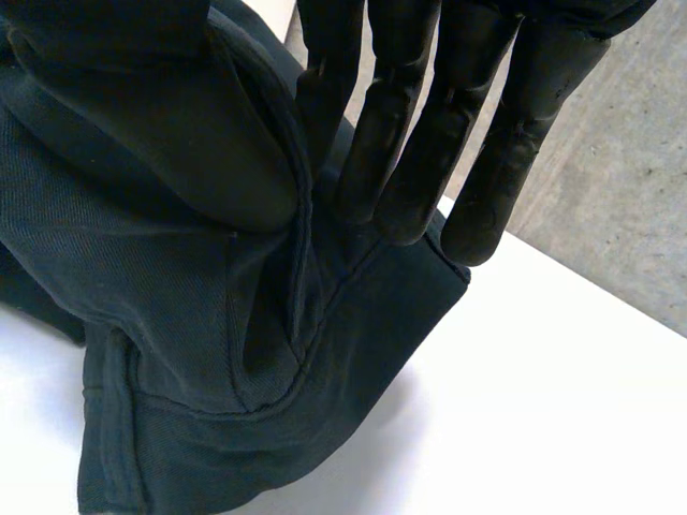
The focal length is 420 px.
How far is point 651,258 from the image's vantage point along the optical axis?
0.521 metres

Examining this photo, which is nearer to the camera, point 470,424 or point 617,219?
point 470,424

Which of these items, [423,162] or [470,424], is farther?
[470,424]

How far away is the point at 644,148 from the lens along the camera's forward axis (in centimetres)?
51.0

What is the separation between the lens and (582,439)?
0.261 m

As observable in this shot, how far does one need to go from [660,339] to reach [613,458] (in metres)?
0.271

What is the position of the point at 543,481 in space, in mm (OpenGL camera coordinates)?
(108, -121, -223)

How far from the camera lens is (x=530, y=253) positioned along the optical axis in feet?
1.850

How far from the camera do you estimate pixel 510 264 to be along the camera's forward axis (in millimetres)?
492

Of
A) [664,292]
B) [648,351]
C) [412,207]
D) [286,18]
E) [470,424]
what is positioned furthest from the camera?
[286,18]

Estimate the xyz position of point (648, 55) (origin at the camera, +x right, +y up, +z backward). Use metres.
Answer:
(0.365, 0.235, -0.495)

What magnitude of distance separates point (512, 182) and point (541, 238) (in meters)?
0.542

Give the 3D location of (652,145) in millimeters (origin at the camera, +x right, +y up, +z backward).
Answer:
(377, 131, -505)

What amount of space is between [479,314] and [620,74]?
389 mm

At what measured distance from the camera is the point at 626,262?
0.538 meters

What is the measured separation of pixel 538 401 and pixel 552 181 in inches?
15.58

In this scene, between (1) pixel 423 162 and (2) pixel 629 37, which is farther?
(2) pixel 629 37

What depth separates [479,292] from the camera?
1.290 feet

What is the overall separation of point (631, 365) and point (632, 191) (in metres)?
0.257

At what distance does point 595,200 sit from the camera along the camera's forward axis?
0.551 meters

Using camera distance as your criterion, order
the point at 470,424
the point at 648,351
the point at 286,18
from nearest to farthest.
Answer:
1. the point at 470,424
2. the point at 648,351
3. the point at 286,18

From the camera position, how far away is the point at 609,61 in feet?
1.705

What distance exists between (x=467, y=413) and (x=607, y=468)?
0.291 ft
